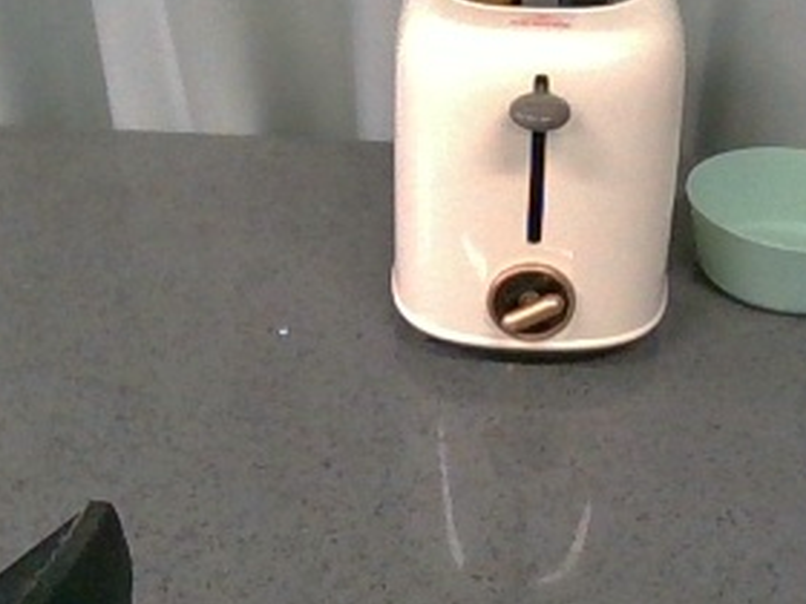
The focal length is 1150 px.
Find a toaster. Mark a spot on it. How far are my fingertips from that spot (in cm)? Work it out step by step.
Where the fingertips would meet: pixel (575, 551), depth: about 10.2 cm
Toaster: pixel (536, 107), depth: about 45.9 cm
Ahead = object depth - fingertip depth = 45.9 - 10.2 = 35.7 cm
Right of the fingertips: about 1.6 cm
Down from the fingertips: about -10.2 cm
Straight-line distance = sqrt(ahead^2 + right^2 + down^2) = sqrt(35.7^2 + 1.6^2 + (-10.2)^2) = 37.2 cm
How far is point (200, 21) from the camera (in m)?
0.727
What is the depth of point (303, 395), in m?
0.529
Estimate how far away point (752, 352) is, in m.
0.567
